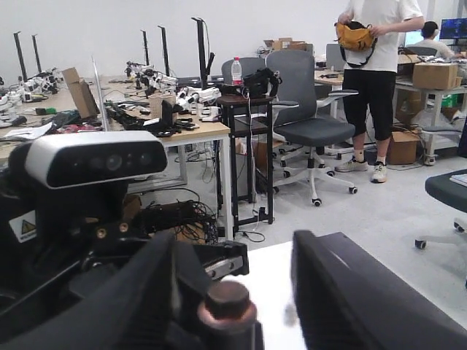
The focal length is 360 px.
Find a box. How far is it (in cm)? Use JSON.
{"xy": [430, 76], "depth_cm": 303.0}
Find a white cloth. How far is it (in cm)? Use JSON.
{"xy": [376, 12], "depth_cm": 259.6}
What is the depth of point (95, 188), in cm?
20.6
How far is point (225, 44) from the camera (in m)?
4.526
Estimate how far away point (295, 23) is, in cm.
468.6
